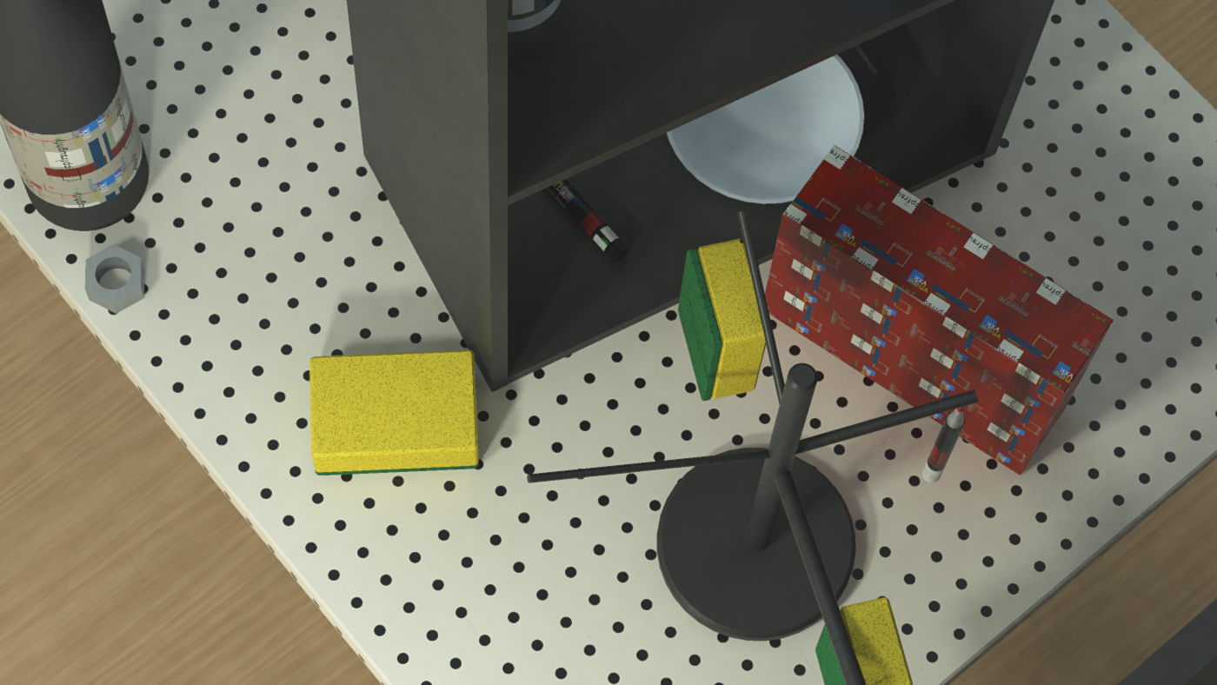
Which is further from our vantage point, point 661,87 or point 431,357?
point 431,357

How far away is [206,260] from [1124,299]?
0.652 m

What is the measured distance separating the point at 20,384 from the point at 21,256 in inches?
5.13

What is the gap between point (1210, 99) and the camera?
8.875 ft

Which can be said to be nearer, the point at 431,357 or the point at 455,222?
the point at 455,222

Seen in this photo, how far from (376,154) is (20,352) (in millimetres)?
772

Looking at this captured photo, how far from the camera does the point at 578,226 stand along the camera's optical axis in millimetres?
1938

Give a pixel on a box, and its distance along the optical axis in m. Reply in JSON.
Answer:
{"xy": [929, 308], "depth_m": 1.762}

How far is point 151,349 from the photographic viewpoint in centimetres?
190.6

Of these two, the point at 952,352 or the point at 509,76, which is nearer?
the point at 509,76

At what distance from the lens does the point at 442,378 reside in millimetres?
1861

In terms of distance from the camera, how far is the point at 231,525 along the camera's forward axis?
2507mm

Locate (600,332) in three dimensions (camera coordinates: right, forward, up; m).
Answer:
(-0.006, 1.909, 0.007)

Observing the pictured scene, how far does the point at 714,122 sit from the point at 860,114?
4.16 inches

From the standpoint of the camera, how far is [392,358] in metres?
1.866

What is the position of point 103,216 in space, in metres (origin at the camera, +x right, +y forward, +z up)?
(-0.355, 1.921, 0.089)

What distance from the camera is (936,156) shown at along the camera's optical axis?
196.8 cm

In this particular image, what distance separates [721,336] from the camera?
5.384ft

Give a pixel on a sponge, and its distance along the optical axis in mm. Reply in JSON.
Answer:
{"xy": [721, 320], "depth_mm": 1643}
